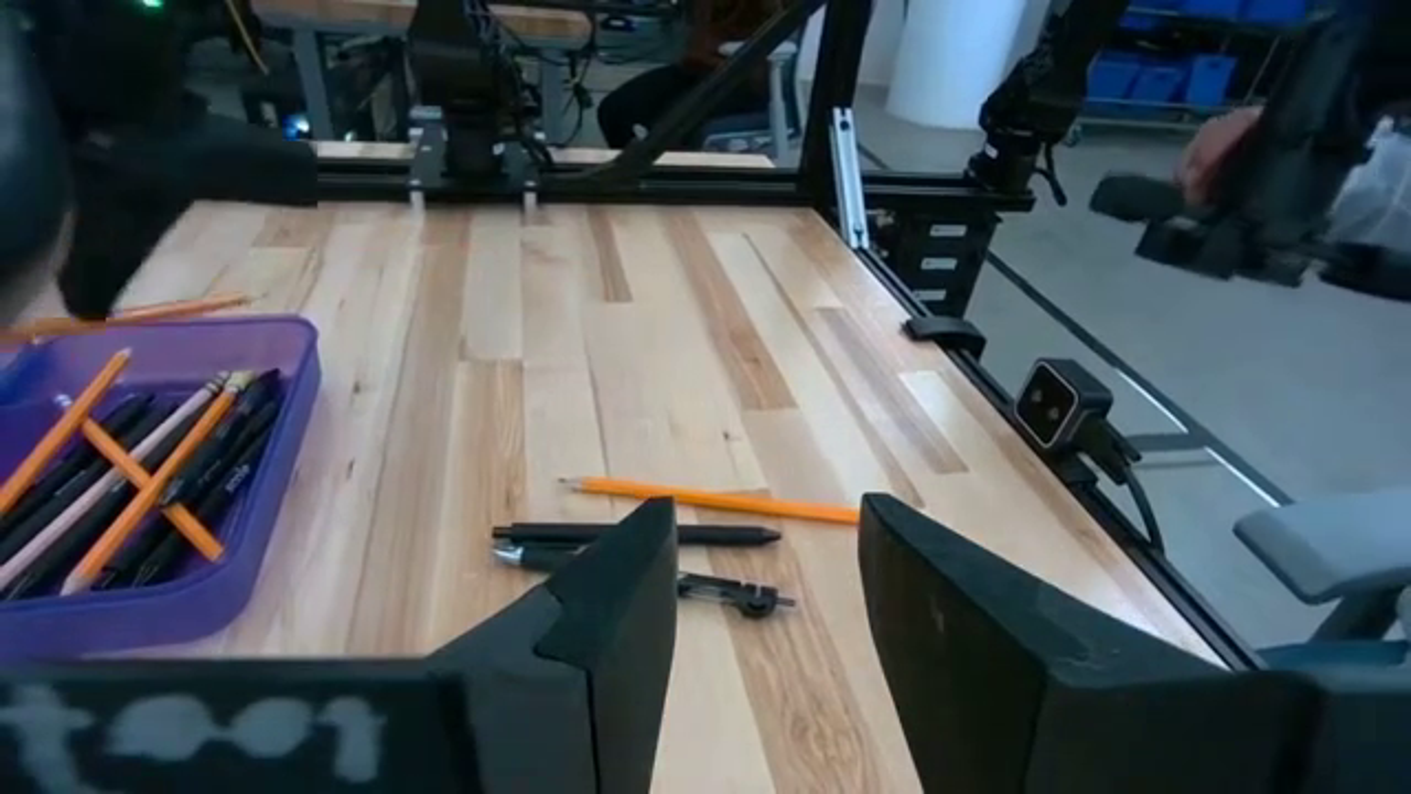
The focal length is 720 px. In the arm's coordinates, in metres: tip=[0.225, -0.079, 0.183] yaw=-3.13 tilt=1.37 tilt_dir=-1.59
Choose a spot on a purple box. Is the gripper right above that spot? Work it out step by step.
Purple box: at (80, 625)
Where the gripper would land: below the image
Offset right in the image ≈ -0.232 m
Offset up in the image ≈ 0.102 m
Image right, in the arm's axes = (cos(yaw), sin(yaw)) = (cos(-3.13), sin(-3.13)) = (-1.000, -0.012)
Image up, in the arm's axes = (-sin(yaw), cos(yaw)) = (0.012, -1.000)
Move = offset right × image right + offset up × image up = -0.232 × (-1.000, -0.012) + 0.102 × (0.012, -1.000) = (0.233, -0.099) m
Goal = tip + move = (0.225, -0.079) + (0.233, -0.099) = (0.458, -0.178) m
Length of the move = √(0.233² + (-0.099)²) = 0.253 m
Lined up (within 0.02 m)? 0.253 ≥ 0.02, so no
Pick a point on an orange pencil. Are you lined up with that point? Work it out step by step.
Orange pencil: at (76, 415)
Where the gripper would land: below the image
Offset right in the image ≈ -0.314 m
Offset up in the image ≈ 0.220 m
Image right, in the arm's axes = (cos(yaw), sin(yaw)) = (cos(-3.13), sin(-3.13)) = (-1.000, -0.012)
Image up, in the arm's axes = (-sin(yaw), cos(yaw)) = (0.012, -1.000)
Move = offset right × image right + offset up × image up = -0.314 × (-1.000, -0.012) + 0.220 × (0.012, -1.000) = (0.317, -0.216) m
Goal = tip + move = (0.225, -0.079) + (0.317, -0.216) = (0.542, -0.295) m
Length of the move = √(0.317² + (-0.216)²) = 0.384 m
Lined up (within 0.02 m)? 0.384 ≥ 0.02, so no
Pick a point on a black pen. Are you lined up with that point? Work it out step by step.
Black pen: at (521, 532)
Where the gripper would land: below the image
Offset right in the image ≈ -0.083 m
Offset up in the image ≈ 0.184 m
Image right, in the arm's axes = (cos(yaw), sin(yaw)) = (cos(-3.13), sin(-3.13)) = (-1.000, -0.012)
Image up, in the arm's axes = (-sin(yaw), cos(yaw)) = (0.012, -1.000)
Move = offset right × image right + offset up × image up = -0.083 × (-1.000, -0.012) + 0.184 × (0.012, -1.000) = (0.085, -0.183) m
Goal = tip + move = (0.225, -0.079) + (0.085, -0.183) = (0.310, -0.262) m
Length of the move = √(0.085² + (-0.183)²) = 0.202 m
Lined up (within 0.02 m)? 0.202 ≥ 0.02, so no
